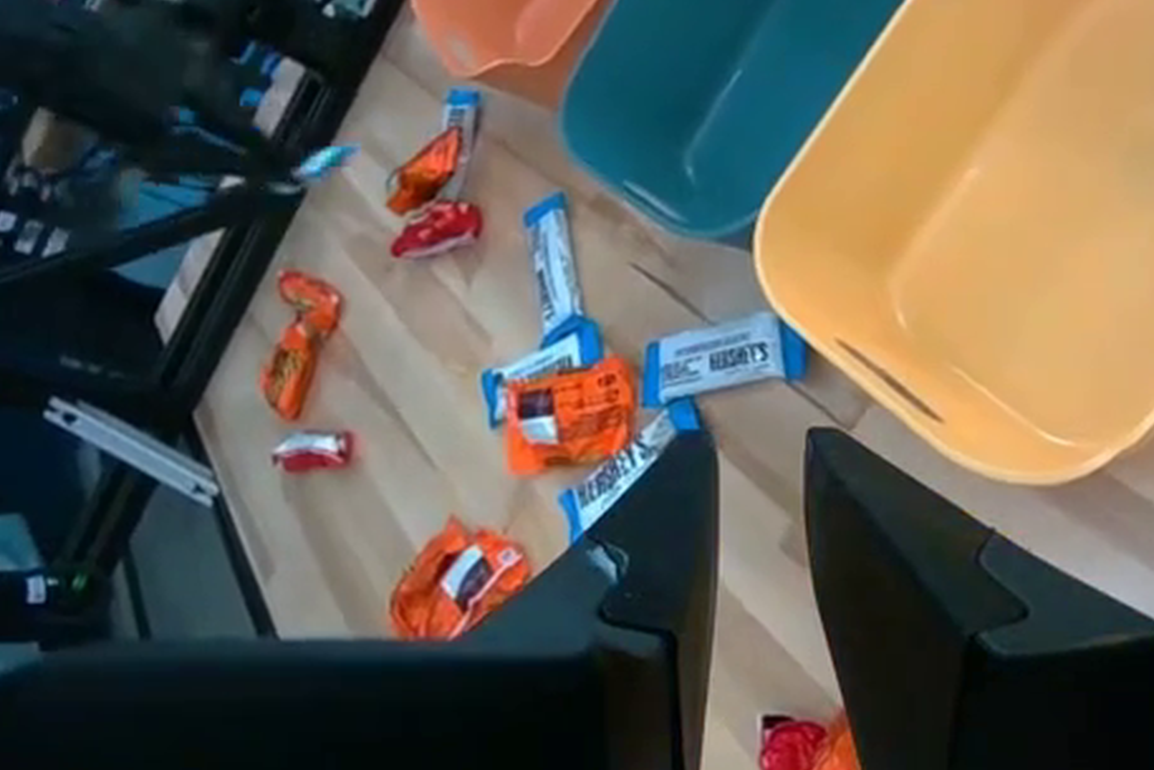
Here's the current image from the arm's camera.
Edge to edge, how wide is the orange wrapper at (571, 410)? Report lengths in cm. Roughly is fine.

Approximately 5cm

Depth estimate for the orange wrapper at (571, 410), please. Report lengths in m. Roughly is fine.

Approximately 0.42m

